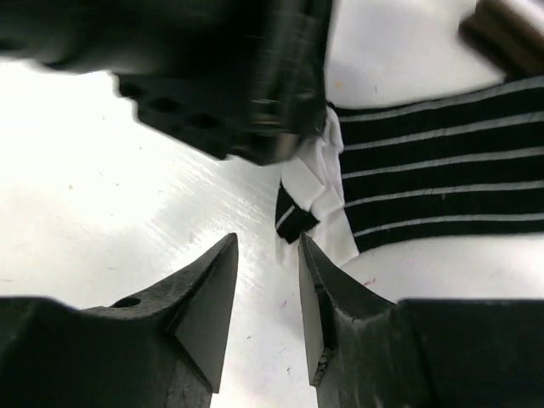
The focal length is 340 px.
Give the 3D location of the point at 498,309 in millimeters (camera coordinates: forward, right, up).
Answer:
(34, 23, -11)

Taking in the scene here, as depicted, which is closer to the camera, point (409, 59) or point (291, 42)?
point (291, 42)

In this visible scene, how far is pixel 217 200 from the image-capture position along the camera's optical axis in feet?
0.680

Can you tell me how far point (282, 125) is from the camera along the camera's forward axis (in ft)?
0.361

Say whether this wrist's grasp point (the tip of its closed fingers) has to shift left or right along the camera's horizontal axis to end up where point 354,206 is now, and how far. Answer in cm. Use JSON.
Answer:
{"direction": "right", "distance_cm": 4.8}

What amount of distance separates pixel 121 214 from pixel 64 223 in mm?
42

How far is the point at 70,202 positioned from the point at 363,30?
0.716 ft

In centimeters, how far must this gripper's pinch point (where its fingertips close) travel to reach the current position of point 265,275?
5.7

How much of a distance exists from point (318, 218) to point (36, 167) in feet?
0.648

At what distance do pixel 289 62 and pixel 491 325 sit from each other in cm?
8.9

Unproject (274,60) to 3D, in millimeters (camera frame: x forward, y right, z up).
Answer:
(93, -1, 40)

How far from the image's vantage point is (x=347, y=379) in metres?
0.061

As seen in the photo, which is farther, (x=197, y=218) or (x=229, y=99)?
(x=197, y=218)

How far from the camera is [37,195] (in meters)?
0.226

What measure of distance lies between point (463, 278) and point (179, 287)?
0.531ft

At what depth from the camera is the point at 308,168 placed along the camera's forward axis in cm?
17.9

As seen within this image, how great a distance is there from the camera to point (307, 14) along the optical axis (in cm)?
9.8

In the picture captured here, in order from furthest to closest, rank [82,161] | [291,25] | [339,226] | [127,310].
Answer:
[82,161], [339,226], [291,25], [127,310]

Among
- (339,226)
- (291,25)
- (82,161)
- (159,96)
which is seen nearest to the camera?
(291,25)

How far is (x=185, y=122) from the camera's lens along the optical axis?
11.7cm

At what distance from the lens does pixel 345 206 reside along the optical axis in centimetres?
18.8

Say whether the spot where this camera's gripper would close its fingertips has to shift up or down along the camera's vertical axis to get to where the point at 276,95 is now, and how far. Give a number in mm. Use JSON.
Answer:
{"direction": "up", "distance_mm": 51}

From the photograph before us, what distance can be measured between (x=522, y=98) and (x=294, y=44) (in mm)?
145

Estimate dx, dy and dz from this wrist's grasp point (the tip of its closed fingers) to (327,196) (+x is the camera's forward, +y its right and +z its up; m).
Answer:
(0.030, 0.031, 0.021)

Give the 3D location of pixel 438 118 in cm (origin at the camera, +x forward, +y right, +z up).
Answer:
(18.6, 8.9, 4.7)

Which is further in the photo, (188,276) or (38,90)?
(38,90)

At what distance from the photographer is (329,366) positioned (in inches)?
2.64
